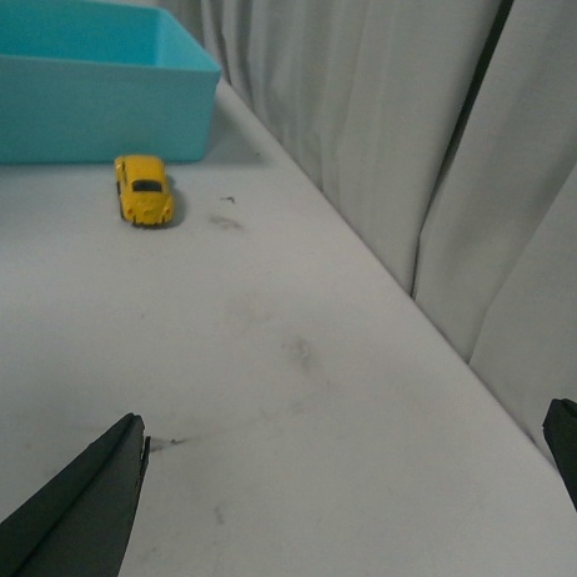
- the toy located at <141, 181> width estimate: 4.6 cm.
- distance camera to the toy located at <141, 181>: 45.6 cm.
